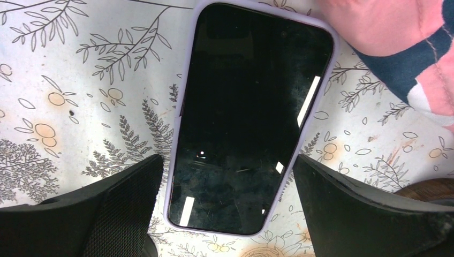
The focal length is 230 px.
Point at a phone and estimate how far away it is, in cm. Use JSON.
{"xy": [262, 49], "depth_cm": 11.4}
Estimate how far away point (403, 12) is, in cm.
8.4
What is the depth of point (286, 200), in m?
0.177
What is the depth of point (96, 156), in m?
0.150
